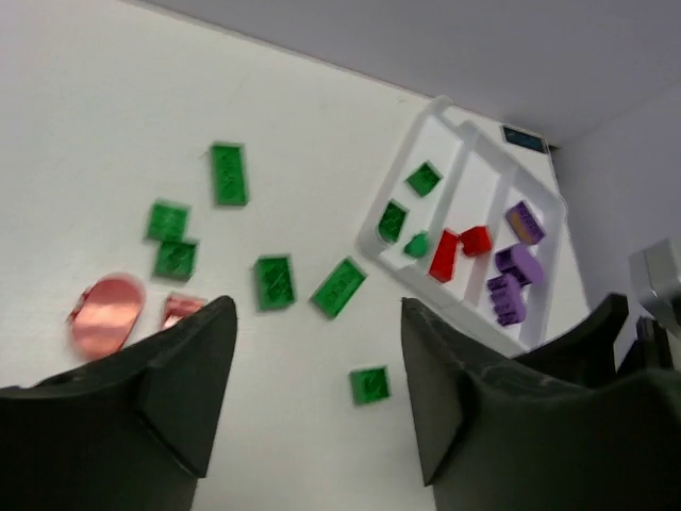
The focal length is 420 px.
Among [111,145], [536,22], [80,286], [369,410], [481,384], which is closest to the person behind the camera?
[481,384]

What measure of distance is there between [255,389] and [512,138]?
58.1cm

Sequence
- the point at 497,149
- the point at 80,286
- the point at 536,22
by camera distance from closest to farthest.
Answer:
the point at 80,286
the point at 536,22
the point at 497,149

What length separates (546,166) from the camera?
0.720 metres

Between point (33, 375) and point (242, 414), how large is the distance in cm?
16.2

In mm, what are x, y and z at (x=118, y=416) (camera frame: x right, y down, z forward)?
(-36, 26, 69)

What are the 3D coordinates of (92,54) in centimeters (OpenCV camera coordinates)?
(-22.9, -19.5, 39.4)

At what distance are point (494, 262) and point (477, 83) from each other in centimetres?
26.1

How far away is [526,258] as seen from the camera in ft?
1.833

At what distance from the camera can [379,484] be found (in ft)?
1.330

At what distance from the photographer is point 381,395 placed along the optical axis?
0.416m

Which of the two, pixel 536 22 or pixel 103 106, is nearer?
pixel 103 106

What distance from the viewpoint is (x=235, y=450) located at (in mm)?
354

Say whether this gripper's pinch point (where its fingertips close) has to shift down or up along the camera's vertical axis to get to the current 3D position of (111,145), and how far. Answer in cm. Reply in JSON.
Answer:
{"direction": "up", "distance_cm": 12.1}

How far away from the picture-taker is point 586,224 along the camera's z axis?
2.360ft

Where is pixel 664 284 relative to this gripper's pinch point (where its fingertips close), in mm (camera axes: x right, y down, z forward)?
(175, -4, 62)

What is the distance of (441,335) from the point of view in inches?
4.09

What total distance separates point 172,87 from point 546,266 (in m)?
0.522

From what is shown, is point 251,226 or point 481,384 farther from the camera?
point 251,226

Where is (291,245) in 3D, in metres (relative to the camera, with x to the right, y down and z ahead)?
(-0.043, -0.015, 0.437)

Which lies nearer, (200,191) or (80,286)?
(80,286)

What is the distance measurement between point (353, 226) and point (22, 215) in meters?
0.311

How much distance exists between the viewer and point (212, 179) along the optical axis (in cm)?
41.4

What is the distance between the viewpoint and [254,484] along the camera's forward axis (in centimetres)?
35.3

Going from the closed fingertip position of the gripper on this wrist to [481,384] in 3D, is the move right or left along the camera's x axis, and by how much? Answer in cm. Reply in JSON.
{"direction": "right", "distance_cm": 3.1}

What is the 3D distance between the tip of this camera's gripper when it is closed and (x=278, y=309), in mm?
266

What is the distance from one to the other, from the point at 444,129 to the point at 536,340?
317mm
